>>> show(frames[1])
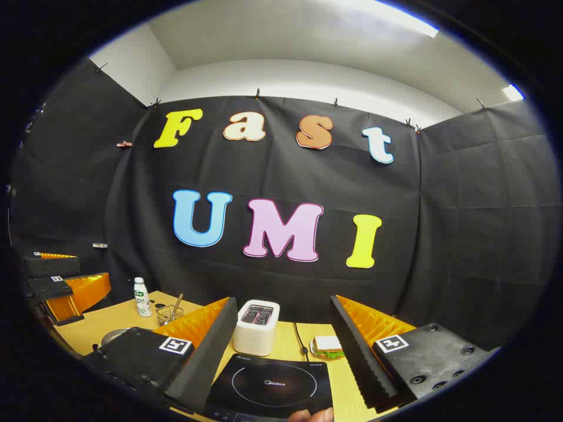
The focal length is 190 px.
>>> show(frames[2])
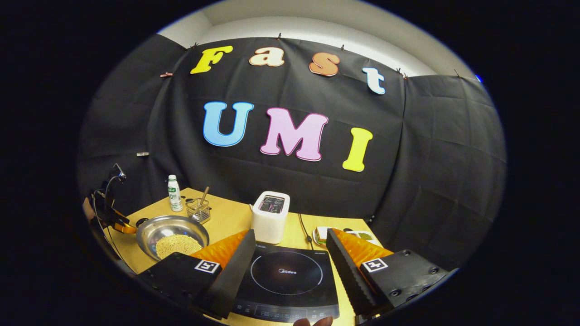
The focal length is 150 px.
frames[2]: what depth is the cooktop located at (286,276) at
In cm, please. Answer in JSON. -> {"value_cm": 28.4}
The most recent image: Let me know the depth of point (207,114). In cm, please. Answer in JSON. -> {"value_cm": 74.8}
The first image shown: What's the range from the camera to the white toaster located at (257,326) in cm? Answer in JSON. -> {"value_cm": 44.2}
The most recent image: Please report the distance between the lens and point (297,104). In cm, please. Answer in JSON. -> {"value_cm": 79.4}
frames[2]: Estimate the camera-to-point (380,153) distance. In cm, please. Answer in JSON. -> {"value_cm": 86.1}
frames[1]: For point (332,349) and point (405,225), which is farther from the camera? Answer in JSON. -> {"value": "point (405,225)"}
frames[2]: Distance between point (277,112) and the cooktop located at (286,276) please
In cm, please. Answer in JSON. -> {"value_cm": 85.8}
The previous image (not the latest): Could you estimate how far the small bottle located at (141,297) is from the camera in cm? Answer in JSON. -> {"value_cm": 49.7}
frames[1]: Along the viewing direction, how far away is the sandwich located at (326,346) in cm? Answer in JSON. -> {"value_cm": 45.4}
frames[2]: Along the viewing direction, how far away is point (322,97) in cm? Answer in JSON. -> {"value_cm": 79.0}
